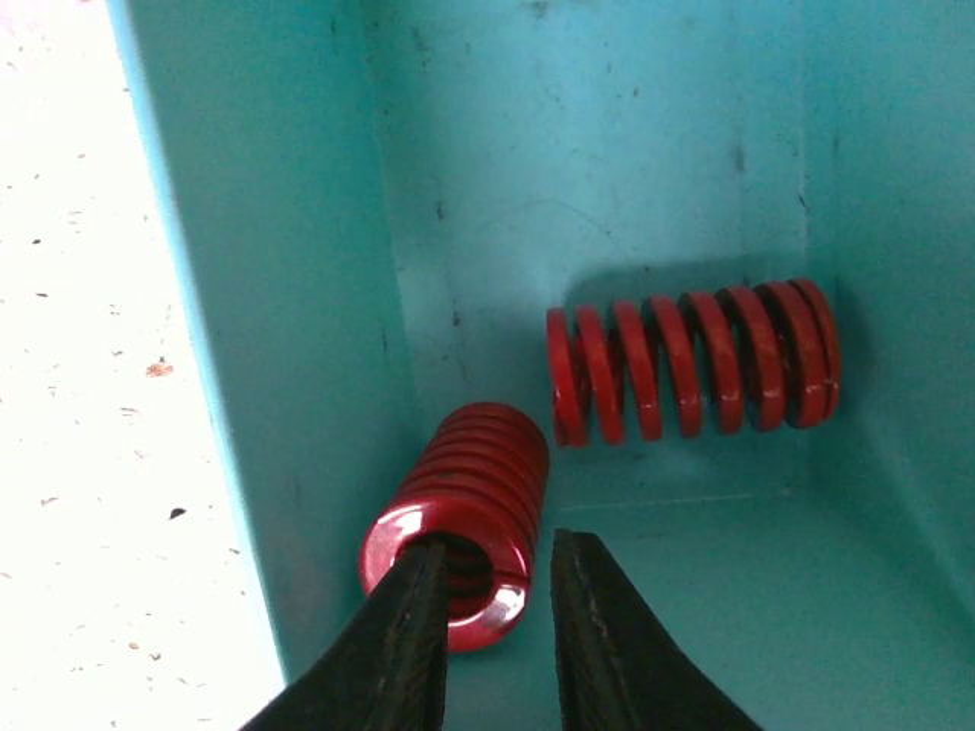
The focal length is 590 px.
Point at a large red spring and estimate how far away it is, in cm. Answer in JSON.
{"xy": [767, 338], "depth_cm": 10.5}
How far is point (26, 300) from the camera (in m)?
0.15
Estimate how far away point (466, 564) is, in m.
0.10
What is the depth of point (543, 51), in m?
0.12
